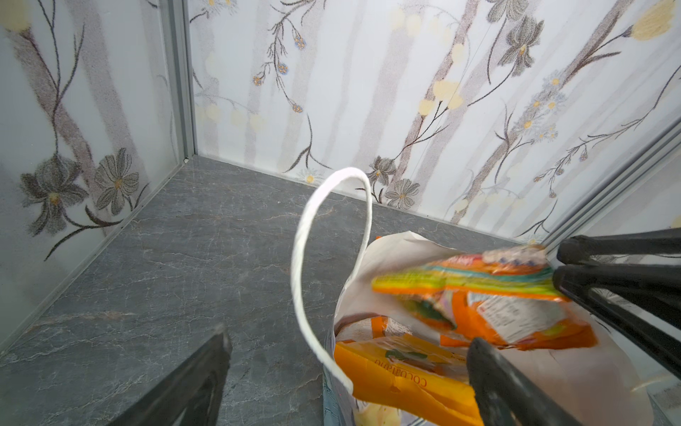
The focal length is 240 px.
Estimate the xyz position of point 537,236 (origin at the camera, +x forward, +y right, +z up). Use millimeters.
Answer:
(867, 692, -90)

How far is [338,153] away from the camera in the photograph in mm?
653

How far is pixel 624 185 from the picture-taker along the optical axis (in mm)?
696

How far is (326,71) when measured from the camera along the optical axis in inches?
21.09

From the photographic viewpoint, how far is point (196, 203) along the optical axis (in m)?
0.488

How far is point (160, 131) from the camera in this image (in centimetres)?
50.8

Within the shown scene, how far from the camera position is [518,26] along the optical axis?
0.501 meters

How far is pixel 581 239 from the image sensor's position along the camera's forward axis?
147mm

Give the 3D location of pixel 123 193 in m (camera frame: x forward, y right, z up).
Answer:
(0.445, -0.422, 0.030)

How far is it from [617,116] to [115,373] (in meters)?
1.122

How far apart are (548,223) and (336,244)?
79.1 cm

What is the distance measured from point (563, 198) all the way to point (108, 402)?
1.119 meters

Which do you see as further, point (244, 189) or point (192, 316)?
point (244, 189)

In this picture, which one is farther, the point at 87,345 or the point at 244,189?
the point at 244,189

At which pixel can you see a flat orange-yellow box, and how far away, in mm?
[398,380], 169 mm

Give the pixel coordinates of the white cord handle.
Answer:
(296, 276)

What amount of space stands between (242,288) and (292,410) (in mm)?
181

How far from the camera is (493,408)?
0.255 ft

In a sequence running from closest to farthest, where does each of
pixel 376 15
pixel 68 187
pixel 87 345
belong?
pixel 87 345
pixel 68 187
pixel 376 15
